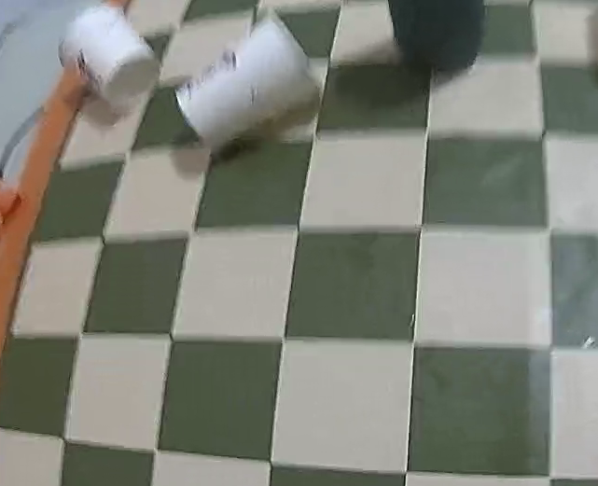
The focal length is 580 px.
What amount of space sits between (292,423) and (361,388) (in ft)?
0.15

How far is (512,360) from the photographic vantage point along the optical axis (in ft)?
1.02

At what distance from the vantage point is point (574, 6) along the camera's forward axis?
42.7 cm

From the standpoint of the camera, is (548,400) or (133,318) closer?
(548,400)

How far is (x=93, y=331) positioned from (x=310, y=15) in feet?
1.05

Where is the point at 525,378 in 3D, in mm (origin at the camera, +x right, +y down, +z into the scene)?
(130, 76, 306)

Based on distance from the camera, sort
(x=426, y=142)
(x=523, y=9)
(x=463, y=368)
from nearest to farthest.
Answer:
(x=463, y=368) < (x=426, y=142) < (x=523, y=9)

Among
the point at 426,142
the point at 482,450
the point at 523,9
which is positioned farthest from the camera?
the point at 523,9

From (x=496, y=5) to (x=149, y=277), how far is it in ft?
1.17

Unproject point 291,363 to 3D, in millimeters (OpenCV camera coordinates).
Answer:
(-5, 74, 351)

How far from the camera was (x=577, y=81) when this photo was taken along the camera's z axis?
0.39 m

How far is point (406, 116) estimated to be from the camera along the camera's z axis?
1.352ft

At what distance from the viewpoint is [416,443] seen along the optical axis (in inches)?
12.10

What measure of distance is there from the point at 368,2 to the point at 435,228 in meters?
0.24

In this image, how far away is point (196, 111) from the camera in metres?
0.40

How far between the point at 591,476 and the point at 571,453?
0.02 meters

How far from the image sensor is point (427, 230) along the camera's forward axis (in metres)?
0.37

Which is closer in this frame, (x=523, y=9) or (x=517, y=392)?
(x=517, y=392)

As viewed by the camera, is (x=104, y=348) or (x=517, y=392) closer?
(x=517, y=392)

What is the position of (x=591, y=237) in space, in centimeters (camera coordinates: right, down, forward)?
(18.4, -0.9, 33.2)

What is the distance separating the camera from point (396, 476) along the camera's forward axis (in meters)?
0.30

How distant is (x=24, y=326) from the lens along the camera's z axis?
1.424 ft

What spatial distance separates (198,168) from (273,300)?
0.445ft
